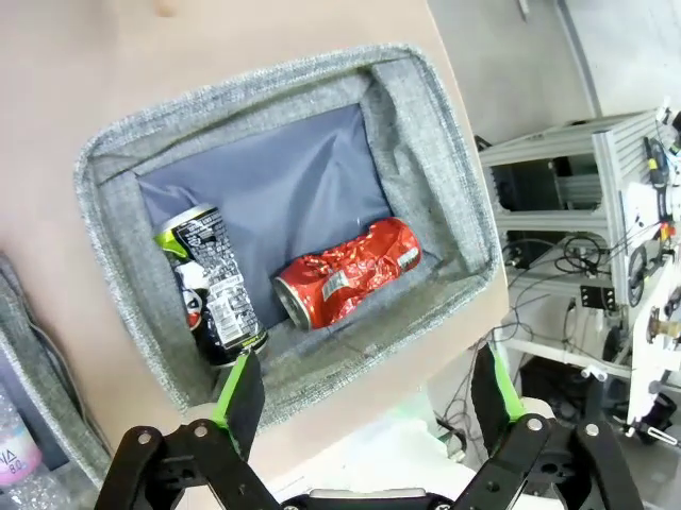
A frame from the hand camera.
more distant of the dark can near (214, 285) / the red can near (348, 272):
The red can.
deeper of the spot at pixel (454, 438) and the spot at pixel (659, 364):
The spot at pixel (659, 364).
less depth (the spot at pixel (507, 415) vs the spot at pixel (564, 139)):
The spot at pixel (507, 415).
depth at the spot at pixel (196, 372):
28 centimetres.
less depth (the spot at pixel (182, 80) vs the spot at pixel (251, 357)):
The spot at pixel (251, 357).
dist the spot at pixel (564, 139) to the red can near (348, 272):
129 centimetres.
